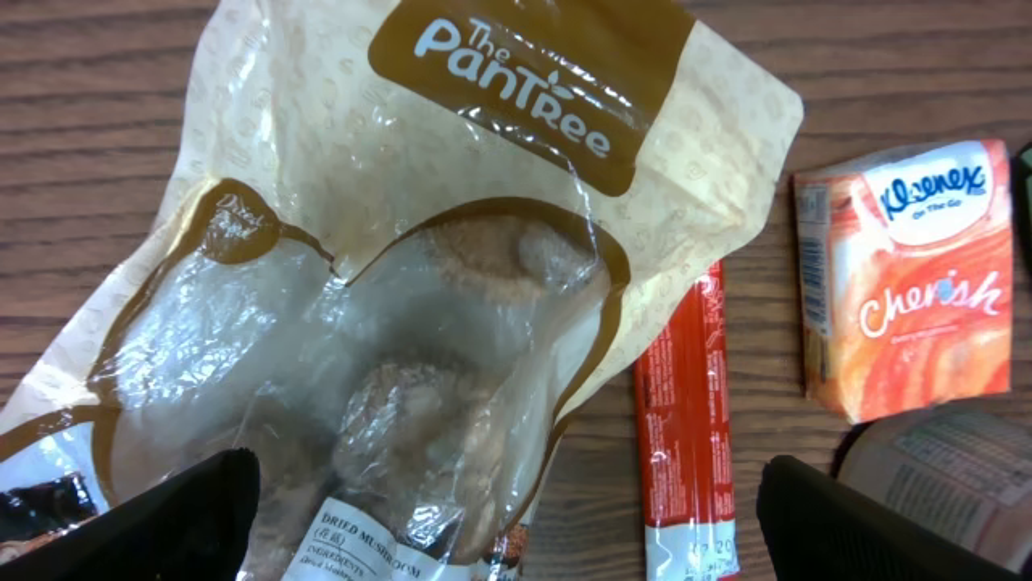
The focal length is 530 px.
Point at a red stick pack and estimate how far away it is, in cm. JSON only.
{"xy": [686, 423], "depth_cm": 16.0}
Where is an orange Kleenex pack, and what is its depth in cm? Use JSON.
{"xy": [903, 276], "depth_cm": 14.6}
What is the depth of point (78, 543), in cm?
6.1
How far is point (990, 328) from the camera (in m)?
0.15
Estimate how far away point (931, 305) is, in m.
0.15
